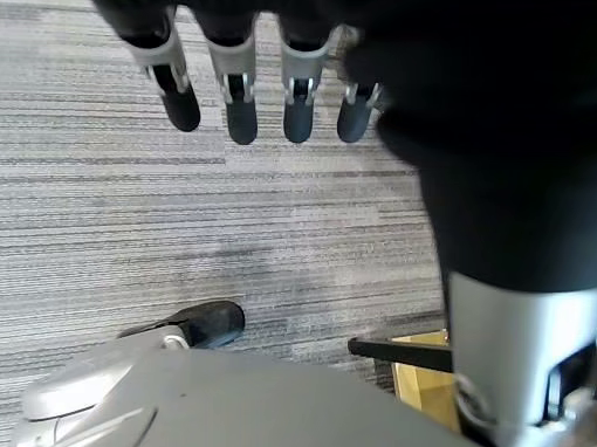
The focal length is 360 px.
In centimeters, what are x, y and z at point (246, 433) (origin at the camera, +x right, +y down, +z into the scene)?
(-1.4, 5.7, 9.5)

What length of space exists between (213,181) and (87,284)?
0.242 meters

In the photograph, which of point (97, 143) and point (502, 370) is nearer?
point (502, 370)

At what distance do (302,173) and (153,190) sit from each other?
0.243 metres

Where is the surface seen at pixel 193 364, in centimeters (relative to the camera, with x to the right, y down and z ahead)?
(-5.6, 7.5, 18.7)

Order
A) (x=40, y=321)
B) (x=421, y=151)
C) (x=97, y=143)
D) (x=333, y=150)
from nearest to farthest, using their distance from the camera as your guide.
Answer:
(x=421, y=151) → (x=40, y=321) → (x=97, y=143) → (x=333, y=150)

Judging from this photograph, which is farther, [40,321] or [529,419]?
[40,321]

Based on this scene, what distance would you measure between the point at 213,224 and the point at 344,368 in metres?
0.316

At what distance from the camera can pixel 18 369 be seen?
46.4cm

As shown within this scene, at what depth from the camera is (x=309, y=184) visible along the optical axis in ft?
2.081

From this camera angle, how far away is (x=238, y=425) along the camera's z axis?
9.8cm

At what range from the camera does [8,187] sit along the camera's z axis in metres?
0.511

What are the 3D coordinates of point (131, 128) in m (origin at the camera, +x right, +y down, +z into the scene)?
(-0.260, -0.148, 0.574)

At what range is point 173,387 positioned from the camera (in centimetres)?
15.6

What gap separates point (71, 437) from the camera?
120mm

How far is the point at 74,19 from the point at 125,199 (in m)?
0.300

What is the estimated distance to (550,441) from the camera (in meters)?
0.078

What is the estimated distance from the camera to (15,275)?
48.9 cm

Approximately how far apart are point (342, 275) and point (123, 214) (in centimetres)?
36.1

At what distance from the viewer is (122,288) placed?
1.705ft

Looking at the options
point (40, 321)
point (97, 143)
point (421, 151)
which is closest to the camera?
point (421, 151)

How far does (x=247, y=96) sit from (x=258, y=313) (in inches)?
17.65

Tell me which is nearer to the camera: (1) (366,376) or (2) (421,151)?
(2) (421,151)
